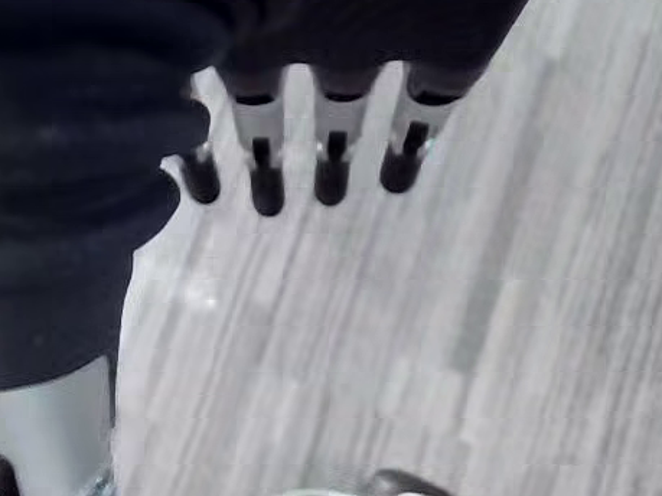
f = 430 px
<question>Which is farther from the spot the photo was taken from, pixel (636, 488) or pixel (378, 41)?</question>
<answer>pixel (636, 488)</answer>
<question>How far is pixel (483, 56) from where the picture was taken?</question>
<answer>8.1 cm</answer>
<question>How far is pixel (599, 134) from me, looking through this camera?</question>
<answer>56.9 cm</answer>
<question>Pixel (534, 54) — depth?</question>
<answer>61.0 cm</answer>
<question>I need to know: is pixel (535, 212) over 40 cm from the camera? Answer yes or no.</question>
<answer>yes</answer>
